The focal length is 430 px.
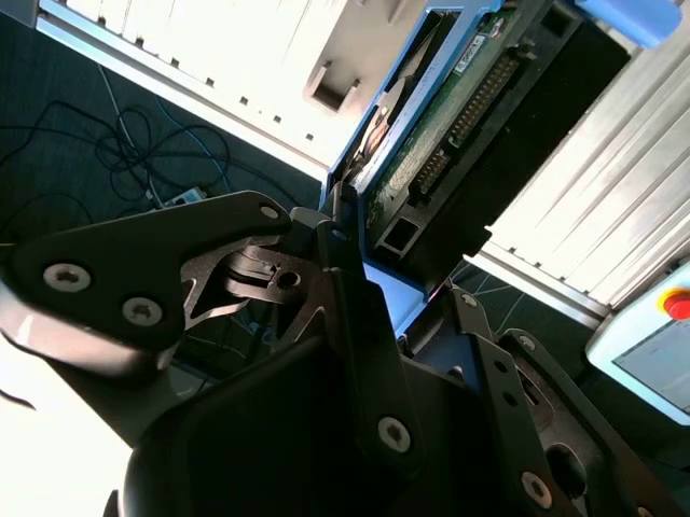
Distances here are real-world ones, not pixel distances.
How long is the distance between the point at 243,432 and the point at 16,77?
1667mm

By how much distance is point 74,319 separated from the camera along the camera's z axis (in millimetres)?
63

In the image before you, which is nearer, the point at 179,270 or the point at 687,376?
the point at 179,270

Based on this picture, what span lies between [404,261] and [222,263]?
56 millimetres

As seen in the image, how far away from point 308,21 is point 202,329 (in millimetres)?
1529

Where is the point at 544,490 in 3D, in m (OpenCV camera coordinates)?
(0.036, 0.041, 0.075)

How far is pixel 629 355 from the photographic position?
21.44 inches

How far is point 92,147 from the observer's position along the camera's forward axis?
4.520 feet

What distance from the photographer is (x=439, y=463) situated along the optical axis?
74 mm

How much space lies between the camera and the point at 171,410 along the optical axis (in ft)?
0.201

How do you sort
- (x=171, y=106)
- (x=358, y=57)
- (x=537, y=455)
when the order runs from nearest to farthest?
(x=537, y=455), (x=358, y=57), (x=171, y=106)

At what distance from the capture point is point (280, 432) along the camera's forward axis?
65 millimetres

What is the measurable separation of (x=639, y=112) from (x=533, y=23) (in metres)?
0.436

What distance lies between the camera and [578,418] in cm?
10.2

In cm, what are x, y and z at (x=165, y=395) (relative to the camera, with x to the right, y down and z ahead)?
(-2.9, 2.3, 6.9)

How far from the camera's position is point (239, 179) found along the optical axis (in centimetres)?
140.4

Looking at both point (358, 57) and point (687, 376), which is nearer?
point (358, 57)

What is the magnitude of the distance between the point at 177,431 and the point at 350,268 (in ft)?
0.186

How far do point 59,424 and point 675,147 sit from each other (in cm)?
57.4

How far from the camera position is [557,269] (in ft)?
1.745

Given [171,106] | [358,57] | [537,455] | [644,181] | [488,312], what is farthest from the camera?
[488,312]

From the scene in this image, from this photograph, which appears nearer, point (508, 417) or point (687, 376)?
point (508, 417)

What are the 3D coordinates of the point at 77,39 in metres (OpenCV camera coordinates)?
(-0.276, -0.225, 0.436)
